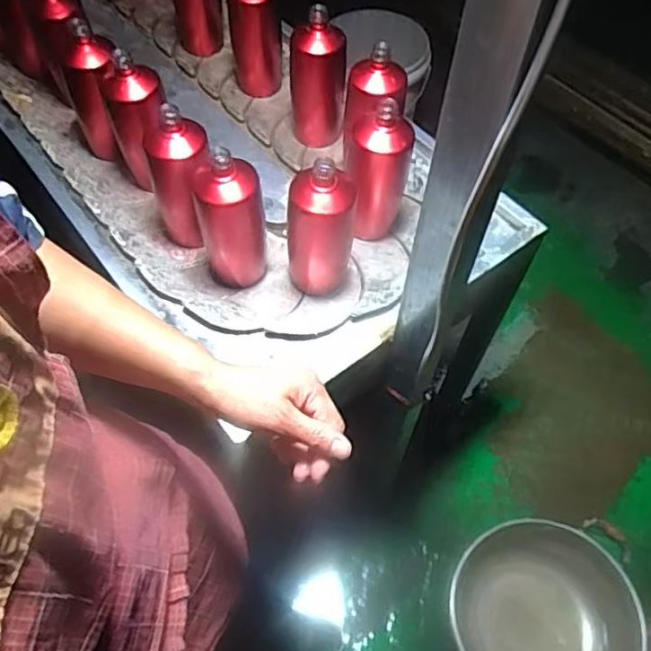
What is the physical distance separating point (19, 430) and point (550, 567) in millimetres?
1166

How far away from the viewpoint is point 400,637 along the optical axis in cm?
124.2

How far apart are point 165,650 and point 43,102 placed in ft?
2.904

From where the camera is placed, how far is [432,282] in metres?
0.666

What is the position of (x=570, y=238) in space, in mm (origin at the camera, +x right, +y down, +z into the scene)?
(707, -251, 1818)

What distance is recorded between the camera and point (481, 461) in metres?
1.489

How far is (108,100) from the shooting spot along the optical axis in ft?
2.714

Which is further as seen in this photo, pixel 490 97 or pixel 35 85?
pixel 35 85

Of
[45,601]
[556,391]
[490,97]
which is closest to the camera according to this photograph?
[45,601]

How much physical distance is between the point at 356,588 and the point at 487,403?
1.790 feet

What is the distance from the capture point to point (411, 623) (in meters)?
1.258

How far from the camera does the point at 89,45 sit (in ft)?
2.738

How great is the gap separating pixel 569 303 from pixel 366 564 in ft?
2.954

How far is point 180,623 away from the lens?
53.0 centimetres

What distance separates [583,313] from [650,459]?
424 millimetres

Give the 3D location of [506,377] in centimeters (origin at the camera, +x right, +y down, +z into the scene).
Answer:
(45.3, 13.0, 156.6)

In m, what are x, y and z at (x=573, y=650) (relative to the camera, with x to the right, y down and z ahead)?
(0.446, 0.586, 1.127)

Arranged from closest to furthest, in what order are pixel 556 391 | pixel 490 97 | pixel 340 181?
pixel 490 97
pixel 340 181
pixel 556 391

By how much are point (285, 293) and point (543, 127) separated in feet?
4.574

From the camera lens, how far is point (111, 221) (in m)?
0.904

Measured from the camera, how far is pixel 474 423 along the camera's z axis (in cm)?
152.8

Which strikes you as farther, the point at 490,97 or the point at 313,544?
the point at 313,544

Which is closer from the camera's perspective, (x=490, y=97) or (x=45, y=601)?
(x=45, y=601)
